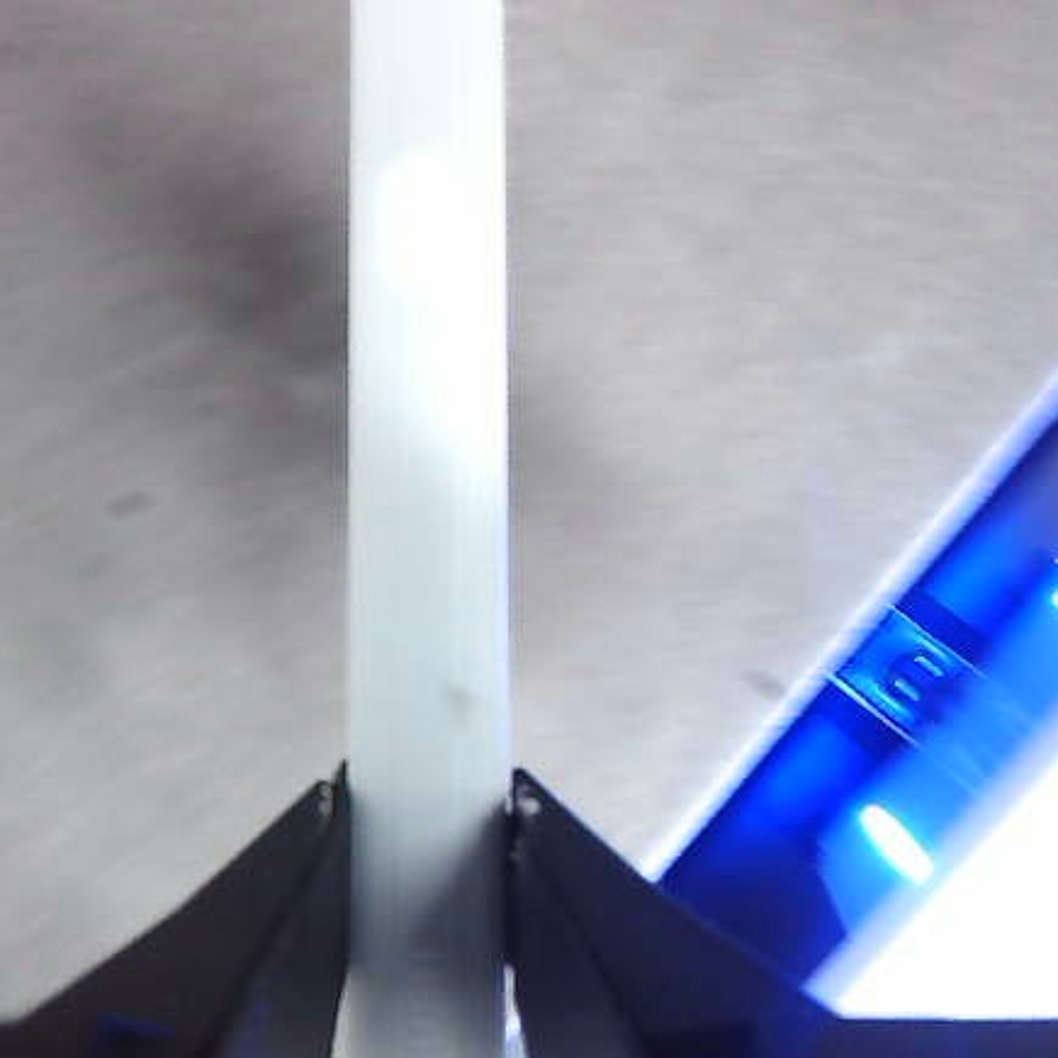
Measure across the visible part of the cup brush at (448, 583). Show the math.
True span: about 1.7 cm
Edges: (349, 582), (510, 584)
Span in pixels = sqrt((510 - 349)^2 + (584 - 582)^2) = 161 px
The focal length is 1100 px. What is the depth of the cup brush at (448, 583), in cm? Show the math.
Depth = focal length * true span / span in pixels = 1100 * 1.7 / 161 = 11.6 cm
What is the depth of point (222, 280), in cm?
26.8
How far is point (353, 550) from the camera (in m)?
0.119
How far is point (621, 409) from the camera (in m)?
0.255
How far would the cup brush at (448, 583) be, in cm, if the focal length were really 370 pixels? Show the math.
Depth = focal length * true span / span in pixels = 370 * 1.7 / 161 = 3.9 cm
